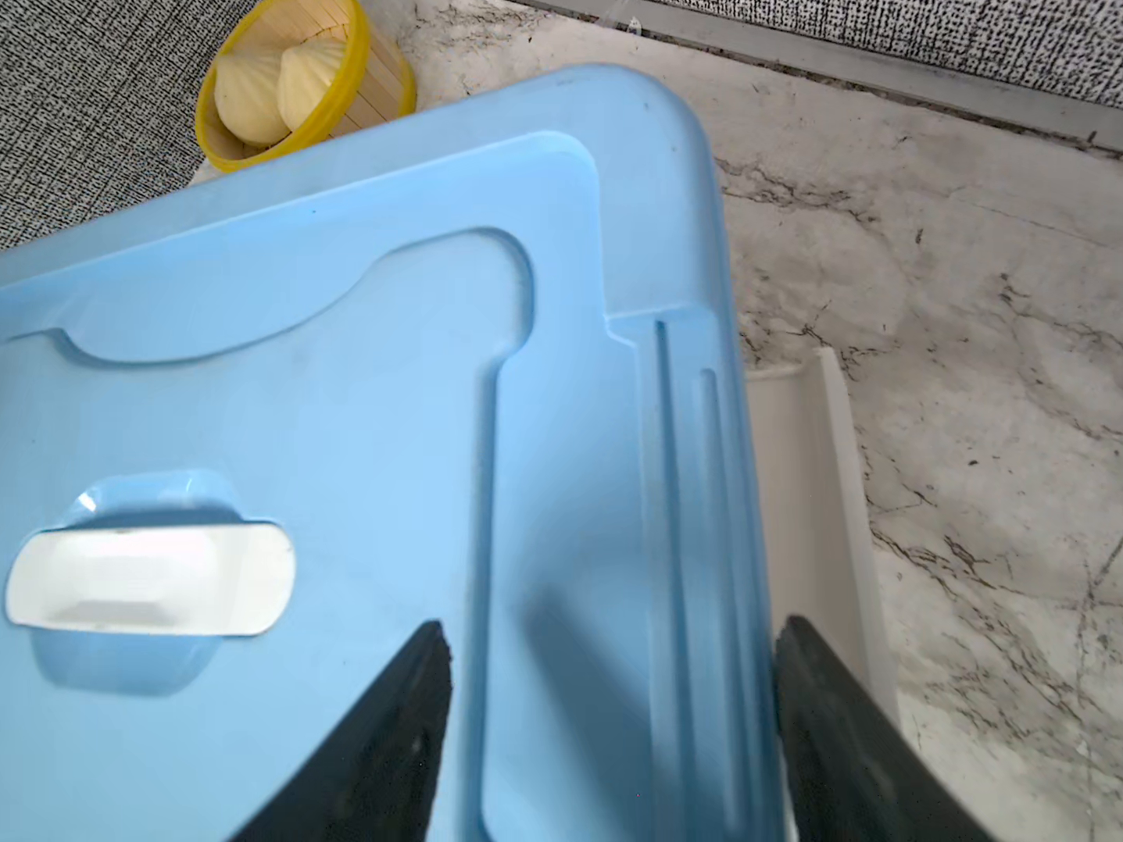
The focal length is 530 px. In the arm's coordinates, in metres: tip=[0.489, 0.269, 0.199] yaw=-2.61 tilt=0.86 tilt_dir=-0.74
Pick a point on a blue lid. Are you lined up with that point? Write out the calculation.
Blue lid: at (396, 345)
Where the gripper would land if lowered vertically: (618, 641)
Gap right in the image: about -0.060 m
Gap up in the image: about 0.065 m
Image right, in the arm's axes = (cos(yaw), sin(yaw)) = (cos(-2.61), sin(-2.61)) = (-0.862, -0.507)
Image up, in the arm's axes = (-sin(yaw), cos(yaw)) = (0.507, -0.862)
Move = gap right * image right + gap up * image up = -0.060 * (-0.862, -0.507) + 0.065 * (0.507, -0.862) = (0.085, -0.026) m
New position = tip + move = (0.489, 0.269) + (0.085, -0.026) = (0.574, 0.243) m
Distance to move = sqrt(0.085^2 + (-0.026)^2) = 0.089 m
Lined up (within 0.02 m)? 0.089 >= 0.02, so no
